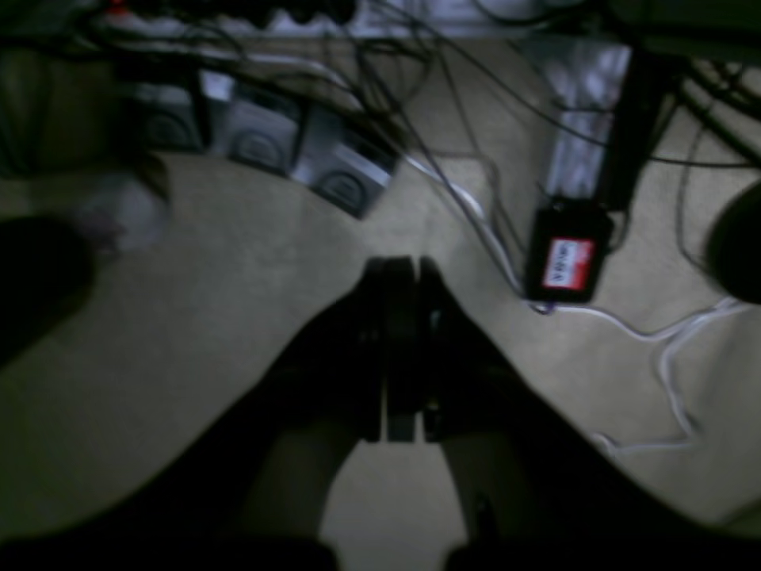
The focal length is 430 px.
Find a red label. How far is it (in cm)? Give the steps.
Location: (567, 260)
Endpoints: (563, 289), (573, 238)
Size in pixels = √((573 - 563)² + (289 - 238)²) = 52 px
Actual size ≈ 7.4 cm
Depth = focal length × actual size / size in pixels = 430 × 7.4 / 52 = 61.2 cm
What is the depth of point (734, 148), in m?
0.571
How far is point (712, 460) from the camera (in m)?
0.836
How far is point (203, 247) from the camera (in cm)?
69.5
